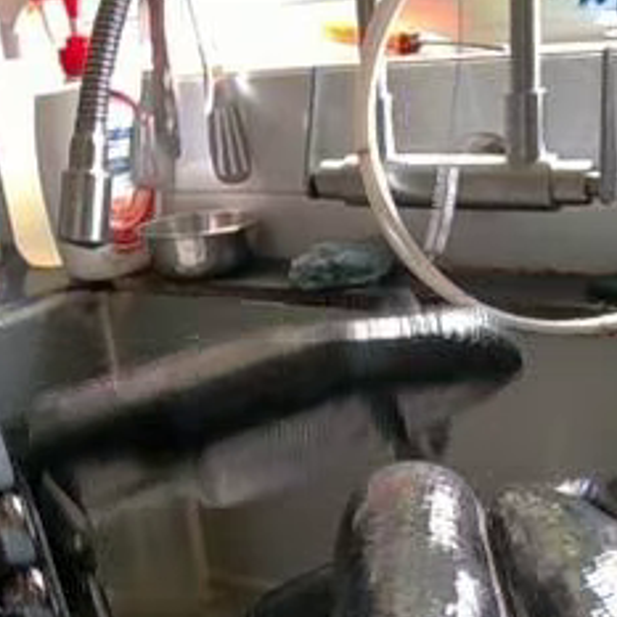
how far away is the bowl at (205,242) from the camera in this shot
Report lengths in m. I'd estimate 0.71 m.
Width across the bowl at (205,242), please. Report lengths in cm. The bowl at (205,242): about 7 cm.
